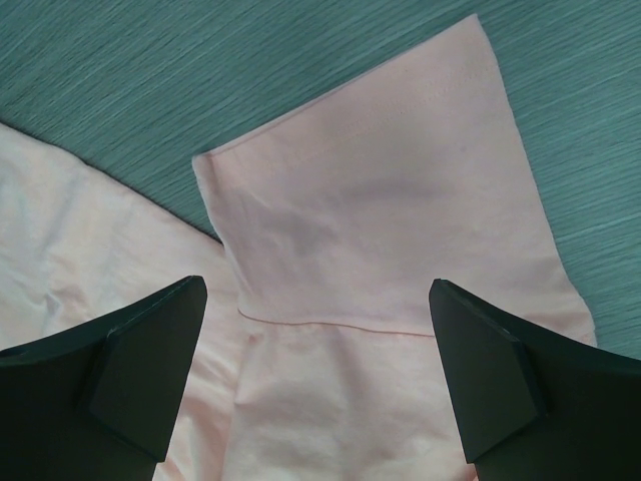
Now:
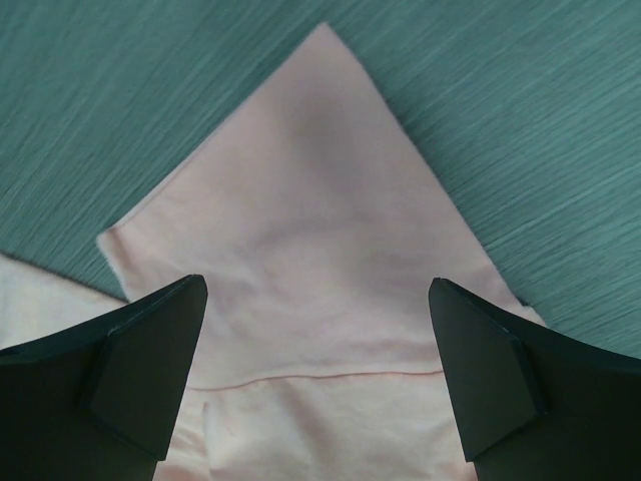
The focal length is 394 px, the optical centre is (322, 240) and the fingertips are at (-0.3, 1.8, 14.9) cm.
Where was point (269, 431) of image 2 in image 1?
[309, 373]
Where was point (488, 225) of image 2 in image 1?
[563, 221]
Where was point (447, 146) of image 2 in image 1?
[548, 145]
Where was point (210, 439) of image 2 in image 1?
[246, 373]
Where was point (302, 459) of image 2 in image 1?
[336, 403]
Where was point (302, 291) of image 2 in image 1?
[380, 247]
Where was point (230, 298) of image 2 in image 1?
[311, 241]
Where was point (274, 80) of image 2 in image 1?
[414, 52]
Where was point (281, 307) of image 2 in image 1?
[356, 258]
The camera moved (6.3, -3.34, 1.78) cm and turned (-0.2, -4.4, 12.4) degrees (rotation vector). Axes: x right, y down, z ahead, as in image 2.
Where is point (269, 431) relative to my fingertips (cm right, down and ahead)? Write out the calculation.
Same point in image 1: (309, 373)
Lens distortion: small
With the camera's turn undone = (309, 373) rotated by (0.2, 4.4, -12.4) degrees = (368, 368)
Disparity in x = 368 - 269 = 99 px
Pixels from centre = 368 - 322 = 46 px
Depth = (focal length * move right - pixels from centre * move ahead) / disparity = (394 * 6.3 - 46 * 1.78) / 99 = (2482.2 - 81.88) / 99 = 2400.32 / 99 = 24.2 cm
Right of the camera: about -3.2 cm
Down from the camera: about 11.9 cm
Offset = (right, down, depth) - fingertips = (-3.2, 11.9, 24.2) - (-0.3, 1.8, 14.9) = (-2.9, 10.1, 9.3) cm
Between the fingers? no
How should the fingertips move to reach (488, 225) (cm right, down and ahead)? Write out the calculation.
Same point in image 1: (563, 221)
Lens distortion: small
With the camera's turn undone = (563, 221) rotated by (0.2, 4.4, -12.4) degrees = (596, 161)
Disparity in x = 596 - 488 = 108 px
Pixels from centre = 596 - 322 = 274 px
Depth = (focal length * move right - pixels from centre * move ahead) / disparity = (394 * 6.3 - 274 * 1.78) / 108 = (2482.2 - 487.72) / 108 = 1994.48 / 108 = 18.5 cm
Right of the camera = (x - centre x) * depth / focal length = (488 - 322) * 18.5 / 394 = 7.8 cm
Down from the camera = (y - centre y) * depth / focal length = (225 - 240) * 18.5 / 394 = -0.7 cm
Offset = (right, down, depth) - fingertips = (7.8, -0.7, 18.5) - (-0.3, 1.8, 14.9) = (8.1, -2.5, 3.6) cm
Between the fingers? no
